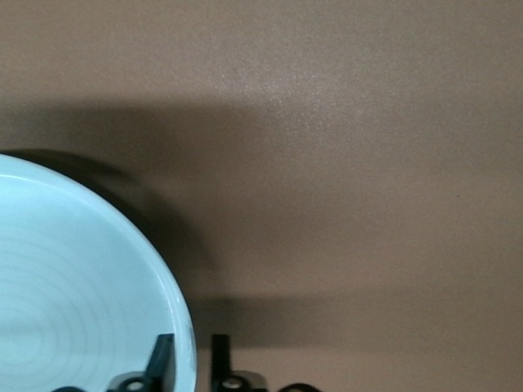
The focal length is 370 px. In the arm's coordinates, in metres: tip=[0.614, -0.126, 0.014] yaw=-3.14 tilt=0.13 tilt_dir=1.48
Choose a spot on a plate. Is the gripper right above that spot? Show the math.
Plate: at (39, 293)
Where the gripper would land: (192, 355)
Offset right in the picture ≈ -0.065 m
Offset up in the picture ≈ 0.029 m
Picture right, in the arm's axes = (cos(yaw), sin(yaw)) = (cos(-3.14), sin(-3.14)) = (-1.000, -0.002)
Picture up, in the arm's axes = (-sin(yaw), cos(yaw)) = (0.002, -1.000)
Move = offset right × picture right + offset up × picture up = -0.065 × (-1.000, -0.002) + 0.029 × (0.002, -1.000) = (0.065, -0.029) m
Goal = tip + move = (0.614, -0.126) + (0.065, -0.029) = (0.679, -0.155) m
Length of the move = √(0.065² + (-0.029)²) = 0.071 m
Lined up (within 0.02 m)? 0.071 ≥ 0.02, so no
